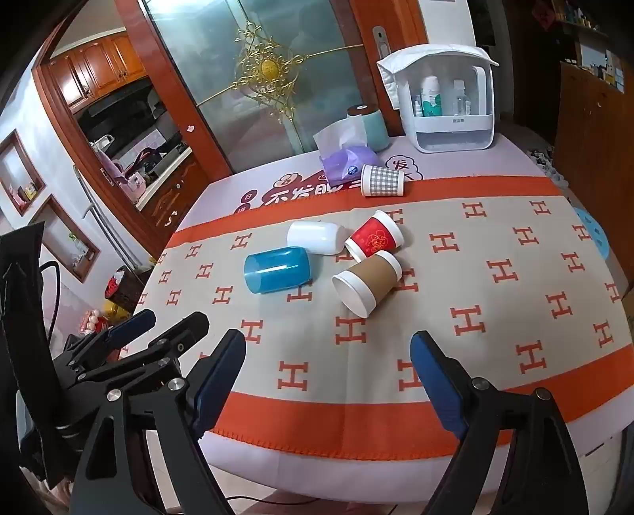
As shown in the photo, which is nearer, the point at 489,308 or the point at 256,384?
the point at 489,308

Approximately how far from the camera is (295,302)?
16.53 inches

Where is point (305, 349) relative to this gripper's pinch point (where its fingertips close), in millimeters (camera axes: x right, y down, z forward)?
(-34, 83, 233)

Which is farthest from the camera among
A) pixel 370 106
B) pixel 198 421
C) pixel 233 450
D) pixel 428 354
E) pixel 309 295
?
pixel 370 106

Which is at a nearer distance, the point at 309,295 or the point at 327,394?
the point at 327,394

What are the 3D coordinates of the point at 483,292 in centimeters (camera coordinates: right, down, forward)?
(24.6, 3.2, 32.6)

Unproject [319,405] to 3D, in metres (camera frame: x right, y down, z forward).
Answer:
(-0.011, 0.187, 0.302)

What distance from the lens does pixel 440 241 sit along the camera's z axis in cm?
40.8

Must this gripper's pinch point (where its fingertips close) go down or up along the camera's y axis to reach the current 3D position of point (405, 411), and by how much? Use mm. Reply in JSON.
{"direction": "down", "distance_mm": 144}

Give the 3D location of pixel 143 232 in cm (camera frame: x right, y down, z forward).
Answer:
(-112.6, -24.2, 116.3)

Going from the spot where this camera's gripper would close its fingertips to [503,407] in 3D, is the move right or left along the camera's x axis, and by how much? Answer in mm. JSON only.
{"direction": "right", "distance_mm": 62}

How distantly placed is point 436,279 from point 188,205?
189.9 cm

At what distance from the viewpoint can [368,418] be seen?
10.77 inches

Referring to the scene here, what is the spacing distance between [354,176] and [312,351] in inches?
17.13

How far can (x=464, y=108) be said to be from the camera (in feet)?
1.57

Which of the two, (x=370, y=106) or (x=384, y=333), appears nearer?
(x=384, y=333)

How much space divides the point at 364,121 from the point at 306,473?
2.526 ft

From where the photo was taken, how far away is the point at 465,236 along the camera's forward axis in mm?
398

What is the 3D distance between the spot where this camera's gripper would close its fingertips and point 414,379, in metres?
0.22

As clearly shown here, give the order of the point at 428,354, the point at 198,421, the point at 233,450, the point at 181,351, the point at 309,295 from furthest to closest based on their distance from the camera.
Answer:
1. the point at 309,295
2. the point at 233,450
3. the point at 181,351
4. the point at 428,354
5. the point at 198,421

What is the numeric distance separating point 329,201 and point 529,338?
19.95 inches

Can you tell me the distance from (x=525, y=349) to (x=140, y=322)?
18.64 inches

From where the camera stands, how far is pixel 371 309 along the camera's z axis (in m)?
0.34

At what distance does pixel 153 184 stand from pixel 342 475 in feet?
6.21

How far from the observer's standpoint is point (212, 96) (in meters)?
0.64

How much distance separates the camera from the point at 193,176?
5.658ft

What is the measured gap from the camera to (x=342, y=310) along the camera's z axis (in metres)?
0.39
